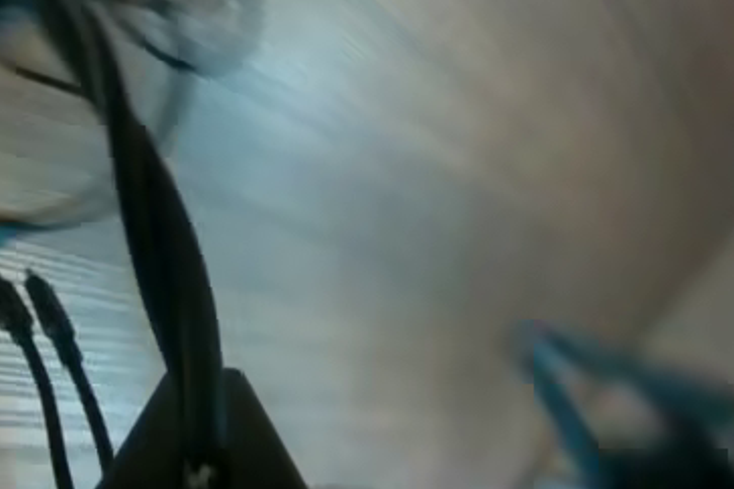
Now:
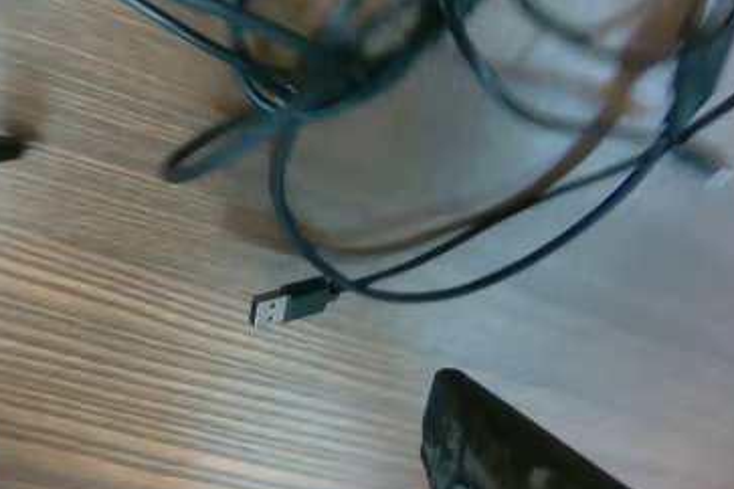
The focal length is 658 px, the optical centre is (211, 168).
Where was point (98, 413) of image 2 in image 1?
out of view
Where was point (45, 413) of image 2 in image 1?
out of view
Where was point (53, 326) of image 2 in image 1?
out of view
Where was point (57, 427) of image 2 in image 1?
out of view
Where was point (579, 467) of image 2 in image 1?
on the gripper
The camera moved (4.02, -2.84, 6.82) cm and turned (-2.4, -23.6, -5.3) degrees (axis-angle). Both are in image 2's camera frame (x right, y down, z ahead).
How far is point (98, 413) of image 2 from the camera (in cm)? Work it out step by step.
Same point in image 1: out of view, so can't triangulate
Depth by eye ~ 29.0 cm
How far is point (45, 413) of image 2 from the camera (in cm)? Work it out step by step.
Same point in image 1: out of view, so can't triangulate
Depth by eye ~ 28.6 cm
